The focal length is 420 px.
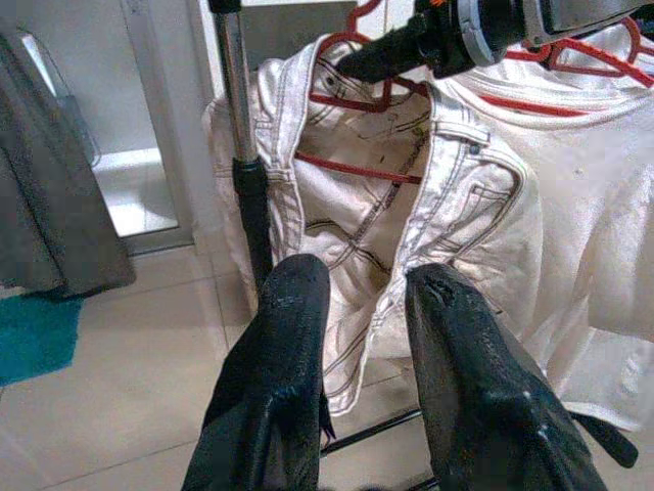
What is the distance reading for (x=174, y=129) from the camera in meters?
1.142

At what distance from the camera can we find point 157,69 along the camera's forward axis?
1.075 meters

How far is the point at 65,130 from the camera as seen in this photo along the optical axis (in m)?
0.925

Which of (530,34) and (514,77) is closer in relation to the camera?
(530,34)

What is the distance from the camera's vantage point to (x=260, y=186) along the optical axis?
1.242ft

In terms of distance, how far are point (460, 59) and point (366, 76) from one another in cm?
8.4

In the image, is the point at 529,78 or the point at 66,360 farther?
the point at 66,360

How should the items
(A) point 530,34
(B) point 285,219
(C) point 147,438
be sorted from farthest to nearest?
(C) point 147,438
(B) point 285,219
(A) point 530,34

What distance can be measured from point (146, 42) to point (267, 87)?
0.876m

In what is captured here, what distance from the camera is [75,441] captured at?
86.4 cm

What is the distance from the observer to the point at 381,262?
43.3 cm

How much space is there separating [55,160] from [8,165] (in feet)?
0.290

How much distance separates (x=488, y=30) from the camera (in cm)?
27.3

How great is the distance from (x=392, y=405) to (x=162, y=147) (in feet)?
3.040

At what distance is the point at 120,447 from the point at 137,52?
936mm

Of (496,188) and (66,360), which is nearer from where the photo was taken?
(496,188)

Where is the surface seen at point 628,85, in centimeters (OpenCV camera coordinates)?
(32.9, -17.9, 45.5)

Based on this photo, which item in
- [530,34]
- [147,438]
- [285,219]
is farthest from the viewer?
[147,438]

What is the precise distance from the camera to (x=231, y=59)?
314 millimetres

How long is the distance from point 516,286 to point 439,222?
0.116 m

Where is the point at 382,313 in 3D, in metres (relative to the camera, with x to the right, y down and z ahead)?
(0.045, 0.059, 0.367)

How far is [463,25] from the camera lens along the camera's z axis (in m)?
0.273

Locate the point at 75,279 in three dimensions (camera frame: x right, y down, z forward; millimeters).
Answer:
(-674, 86, 1078)
